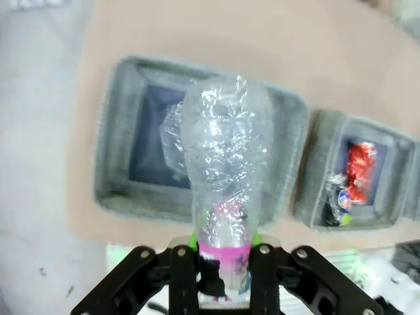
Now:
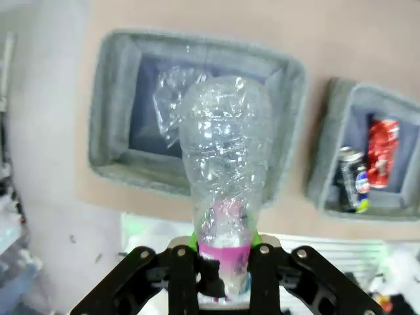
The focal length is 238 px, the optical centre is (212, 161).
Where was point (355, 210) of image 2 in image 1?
[339, 223]
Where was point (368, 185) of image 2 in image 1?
[347, 200]
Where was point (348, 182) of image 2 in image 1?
[332, 199]
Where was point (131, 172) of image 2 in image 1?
[135, 203]
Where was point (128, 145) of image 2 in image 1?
[129, 177]
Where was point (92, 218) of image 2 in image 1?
[60, 249]
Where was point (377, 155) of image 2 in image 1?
[354, 174]
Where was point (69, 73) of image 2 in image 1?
[36, 98]
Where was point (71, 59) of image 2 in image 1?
[39, 83]
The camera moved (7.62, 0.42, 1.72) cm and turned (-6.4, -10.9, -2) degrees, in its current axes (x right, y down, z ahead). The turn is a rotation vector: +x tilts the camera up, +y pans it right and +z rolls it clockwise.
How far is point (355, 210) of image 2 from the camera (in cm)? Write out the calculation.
In image 1: (339, 223)
Lens distortion: too large to triangulate
Estimated depth: about 36.1 cm
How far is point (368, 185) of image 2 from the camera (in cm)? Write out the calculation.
In image 1: (347, 200)
Lens distortion: too large to triangulate
Estimated depth: about 36.2 cm
